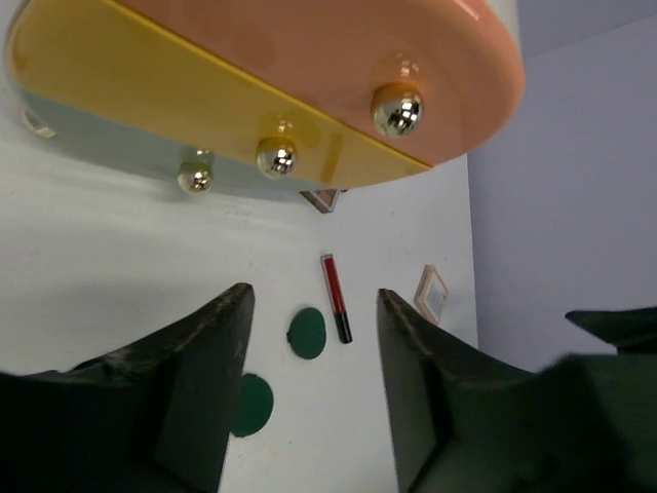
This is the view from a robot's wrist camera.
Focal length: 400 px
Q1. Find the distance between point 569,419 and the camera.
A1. about 3.8 centimeters

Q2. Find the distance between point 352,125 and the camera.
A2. about 19.8 centimeters

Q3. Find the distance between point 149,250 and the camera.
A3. about 29.8 centimeters

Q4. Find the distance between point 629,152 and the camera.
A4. about 65.0 centimeters

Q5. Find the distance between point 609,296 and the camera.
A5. about 66.6 centimeters

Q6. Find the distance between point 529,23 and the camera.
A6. about 63.4 centimeters

